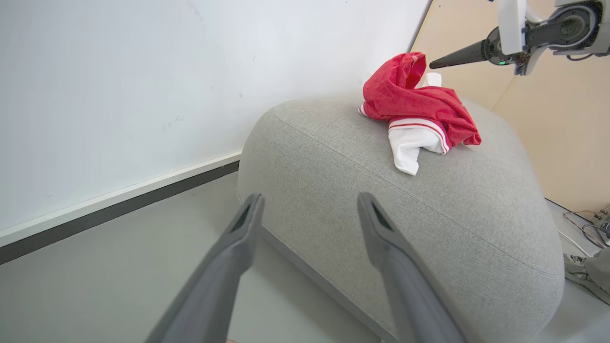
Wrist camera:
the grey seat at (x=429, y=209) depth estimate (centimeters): 31.4
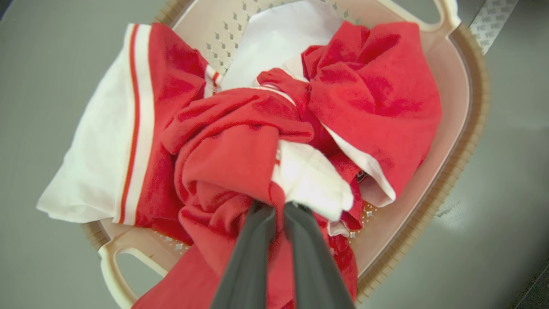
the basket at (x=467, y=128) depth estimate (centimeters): 13.7
